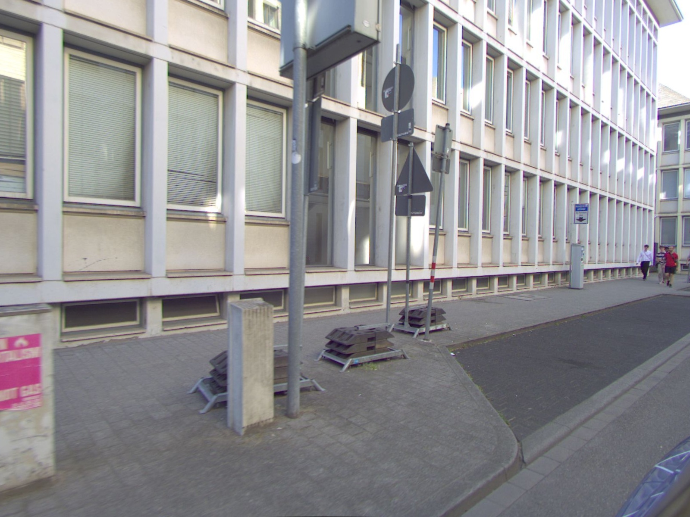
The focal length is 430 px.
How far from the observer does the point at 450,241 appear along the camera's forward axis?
11472mm

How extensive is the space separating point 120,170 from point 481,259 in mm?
9580

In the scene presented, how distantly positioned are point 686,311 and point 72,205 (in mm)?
14216

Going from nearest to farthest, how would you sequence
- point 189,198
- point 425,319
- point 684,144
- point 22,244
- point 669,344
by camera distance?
point 22,244, point 189,198, point 425,319, point 669,344, point 684,144

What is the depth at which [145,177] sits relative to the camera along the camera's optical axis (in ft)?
19.9

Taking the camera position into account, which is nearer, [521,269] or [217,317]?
[217,317]

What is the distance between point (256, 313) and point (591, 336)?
236 inches

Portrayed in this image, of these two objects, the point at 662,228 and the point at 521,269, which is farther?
the point at 662,228

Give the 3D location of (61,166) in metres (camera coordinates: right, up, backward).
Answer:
(-3.51, 1.09, -5.13)

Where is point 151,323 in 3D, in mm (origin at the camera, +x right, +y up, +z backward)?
(-2816, -914, -6091)

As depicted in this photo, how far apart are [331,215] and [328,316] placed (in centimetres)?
206

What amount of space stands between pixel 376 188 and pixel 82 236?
6.08m

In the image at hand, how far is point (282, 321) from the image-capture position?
25.0ft

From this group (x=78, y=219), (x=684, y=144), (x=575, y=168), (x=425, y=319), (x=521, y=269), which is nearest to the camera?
(x=78, y=219)

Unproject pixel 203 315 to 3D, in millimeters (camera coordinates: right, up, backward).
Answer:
(-2291, -887, -6848)

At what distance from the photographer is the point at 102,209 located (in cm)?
565

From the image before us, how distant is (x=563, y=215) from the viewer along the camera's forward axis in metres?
16.9

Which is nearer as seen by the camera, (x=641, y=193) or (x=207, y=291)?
(x=207, y=291)

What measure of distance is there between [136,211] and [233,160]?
171 centimetres

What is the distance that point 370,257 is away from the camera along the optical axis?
9.85 m

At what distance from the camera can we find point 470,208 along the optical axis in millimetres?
12374

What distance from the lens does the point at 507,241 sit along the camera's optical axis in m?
14.2

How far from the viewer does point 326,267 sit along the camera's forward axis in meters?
8.31
